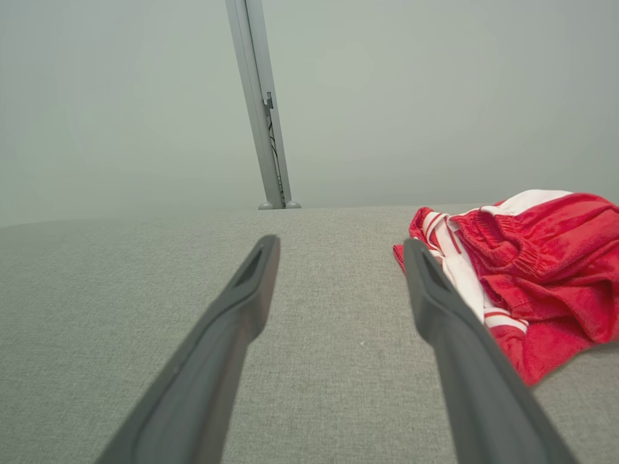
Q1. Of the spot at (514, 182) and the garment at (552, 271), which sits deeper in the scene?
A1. The spot at (514, 182)

